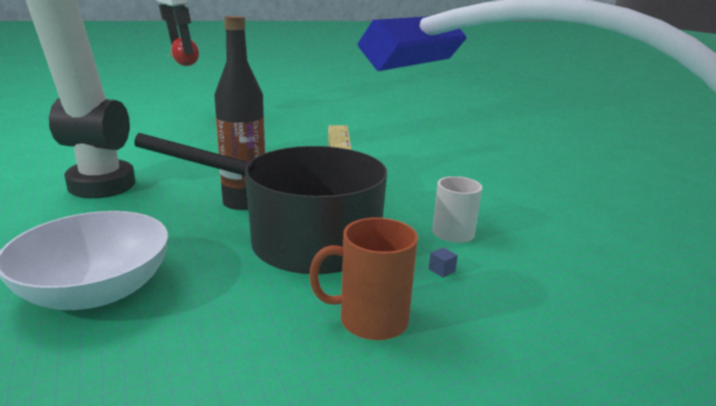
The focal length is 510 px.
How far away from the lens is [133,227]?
2.259 feet

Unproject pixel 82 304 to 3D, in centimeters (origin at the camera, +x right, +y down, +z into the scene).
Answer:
(-30.0, 11.1, 55.2)

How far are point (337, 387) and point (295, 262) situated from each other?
0.213 m

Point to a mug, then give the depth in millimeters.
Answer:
[372, 277], 531 millimeters

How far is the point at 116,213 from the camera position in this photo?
0.687m

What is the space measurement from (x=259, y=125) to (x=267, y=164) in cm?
7.5

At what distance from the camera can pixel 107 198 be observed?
2.845 feet

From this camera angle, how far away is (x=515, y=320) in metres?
0.608

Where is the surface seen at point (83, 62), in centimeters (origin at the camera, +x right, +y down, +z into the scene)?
(-42.4, -21.7, 78.2)

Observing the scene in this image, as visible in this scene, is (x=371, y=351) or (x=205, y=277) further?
(x=205, y=277)

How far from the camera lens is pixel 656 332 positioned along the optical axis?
597 millimetres

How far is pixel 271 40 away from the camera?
2.783 meters

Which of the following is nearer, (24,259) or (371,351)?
(371,351)

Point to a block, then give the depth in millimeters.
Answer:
[442, 262], 678 millimeters

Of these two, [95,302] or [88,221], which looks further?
[88,221]

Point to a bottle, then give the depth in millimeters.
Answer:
(238,113), 778 millimeters

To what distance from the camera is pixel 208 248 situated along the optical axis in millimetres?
730

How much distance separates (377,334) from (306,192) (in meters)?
0.336

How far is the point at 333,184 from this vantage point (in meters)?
0.830

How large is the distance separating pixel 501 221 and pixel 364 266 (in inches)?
15.78

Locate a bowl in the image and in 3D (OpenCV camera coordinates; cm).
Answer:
(84, 259), at (-36.2, 7.4, 66.9)
